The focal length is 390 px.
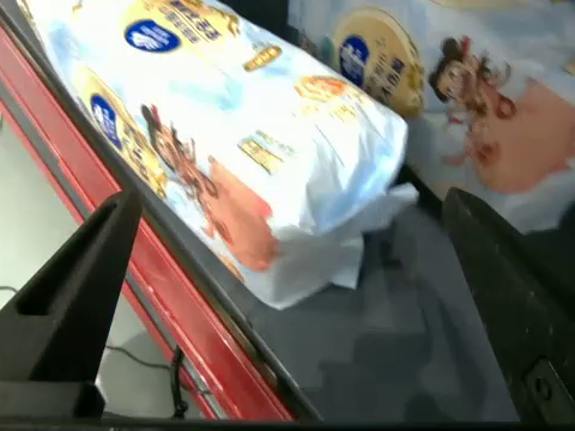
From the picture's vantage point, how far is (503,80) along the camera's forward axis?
19.2 centimetres

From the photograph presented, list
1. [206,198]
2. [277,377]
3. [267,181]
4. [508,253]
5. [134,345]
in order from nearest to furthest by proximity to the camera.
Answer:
[508,253] → [267,181] → [206,198] → [277,377] → [134,345]

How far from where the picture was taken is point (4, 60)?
13.24 inches

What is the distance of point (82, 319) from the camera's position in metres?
0.081

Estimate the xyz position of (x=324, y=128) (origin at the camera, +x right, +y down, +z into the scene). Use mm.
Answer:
(13, -31, 143)

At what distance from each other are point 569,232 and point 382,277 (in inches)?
5.32

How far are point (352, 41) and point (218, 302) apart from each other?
185 millimetres

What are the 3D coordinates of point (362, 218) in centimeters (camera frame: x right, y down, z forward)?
(2.8, 0.1, 15.1)

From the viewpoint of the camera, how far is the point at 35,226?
1.339 m

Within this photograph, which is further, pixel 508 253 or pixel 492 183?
pixel 492 183

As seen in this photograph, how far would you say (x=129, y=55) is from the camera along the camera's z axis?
0.537ft

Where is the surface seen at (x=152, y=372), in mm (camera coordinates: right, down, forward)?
(-371, 434, 1054)

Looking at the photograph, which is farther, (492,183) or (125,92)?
(492,183)

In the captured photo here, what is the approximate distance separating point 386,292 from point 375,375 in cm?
4.7

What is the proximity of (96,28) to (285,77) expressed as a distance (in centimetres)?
9.1

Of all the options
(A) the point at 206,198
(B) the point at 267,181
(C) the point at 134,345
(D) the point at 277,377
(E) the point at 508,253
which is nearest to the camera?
(E) the point at 508,253

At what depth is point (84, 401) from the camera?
0.061m

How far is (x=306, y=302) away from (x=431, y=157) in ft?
0.383

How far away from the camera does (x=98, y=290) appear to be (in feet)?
0.294

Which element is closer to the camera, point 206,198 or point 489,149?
point 206,198

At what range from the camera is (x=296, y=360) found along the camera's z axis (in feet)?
0.693

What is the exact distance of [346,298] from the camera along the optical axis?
0.231m
